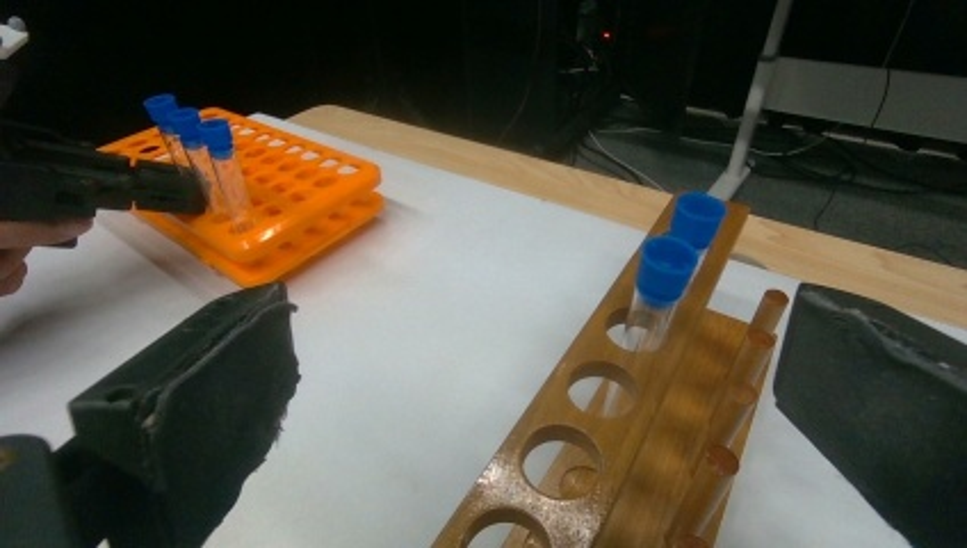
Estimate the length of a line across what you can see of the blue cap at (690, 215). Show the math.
Real size ≈ 1.4 cm
Endpoints: (675, 208), (716, 228)
Apparent size = √((716 - 675)² + (228 - 208)²) = 46 px
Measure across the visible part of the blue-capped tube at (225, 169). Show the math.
Real size ≈ 6.6 cm
Endpoints: (211, 119), (243, 228)
Apparent size = √((243 - 211)² + (228 - 119)²) = 114 px
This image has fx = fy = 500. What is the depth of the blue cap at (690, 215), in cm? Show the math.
Depth = focal length · real size / apparent size = 500 · 1.4 / 46 = 15.2 cm
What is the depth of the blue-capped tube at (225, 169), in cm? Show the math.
Depth = focal length · real size / apparent size = 500 · 6.6 / 114 = 28.9 cm
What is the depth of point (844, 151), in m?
1.695
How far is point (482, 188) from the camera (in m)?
0.429
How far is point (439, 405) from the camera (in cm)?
25.9
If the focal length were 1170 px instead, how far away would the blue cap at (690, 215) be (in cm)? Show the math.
Depth = focal length · real size / apparent size = 1170 · 1.4 / 46 = 35.6 cm
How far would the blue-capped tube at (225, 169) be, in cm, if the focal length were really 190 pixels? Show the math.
Depth = focal length · real size / apparent size = 190 · 6.6 / 114 = 11.0 cm
